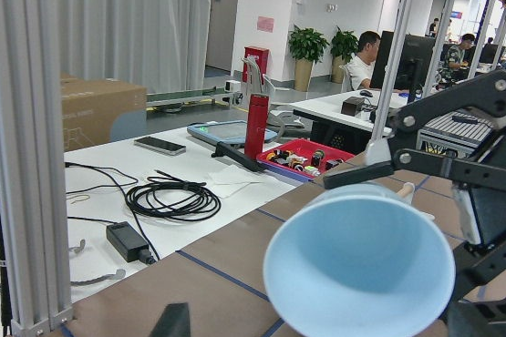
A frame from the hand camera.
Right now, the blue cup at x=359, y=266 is 3.3 inches from the gripper tips.
